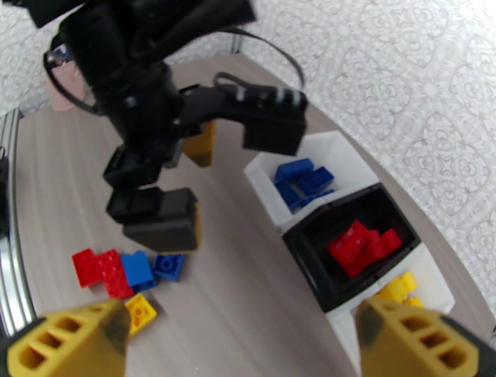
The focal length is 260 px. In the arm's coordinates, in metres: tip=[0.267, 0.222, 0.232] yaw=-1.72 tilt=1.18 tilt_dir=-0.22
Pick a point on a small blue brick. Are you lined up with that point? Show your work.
Small blue brick: pixel (293, 170)
Going straight down, the gripper lands at: (215, 353)
Gap right in the image ≈ 0.108 m
Gap up in the image ≈ 0.268 m
Image right, in the arm's axes = (cos(yaw), sin(yaw)) = (cos(-1.72), sin(-1.72)) = (-0.149, -0.989)
Image up, in the arm's axes = (-sin(yaw), cos(yaw)) = (0.989, -0.149)
Move = gap right · image right + gap up · image up = 0.108 · (-0.149, -0.989) + 0.268 · (0.989, -0.149) = (0.249, -0.147) m
Target = tip + move = (0.267, 0.222) + (0.249, -0.147) = (0.516, 0.075) m
Distance to move = √(0.249² + (-0.147)²) = 0.289 m
Lined up (within 0.02 m)? 0.289 ≥ 0.02, so no
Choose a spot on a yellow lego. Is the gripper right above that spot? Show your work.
Yellow lego: pixel (142, 312)
Going straight down, the gripper lands at: (215, 353)
Gap right in the image ≈ -0.089 m
Gap up in the image ≈ 0.039 m
Image right, in the arm's axes = (cos(yaw), sin(yaw)) = (cos(-1.72), sin(-1.72)) = (-0.149, -0.989)
Image up, in the arm's axes = (-sin(yaw), cos(yaw)) = (0.989, -0.149)
Move = gap right · image right + gap up · image up = -0.089 · (-0.149, -0.989) + 0.039 · (0.989, -0.149) = (0.052, 0.082) m
Target = tip + move = (0.267, 0.222) + (0.052, 0.082) = (0.319, 0.304) m
Distance to move = √(0.052² + 0.082²) = 0.097 m
Lined up (within 0.02 m)? 0.097 ≥ 0.02, so no
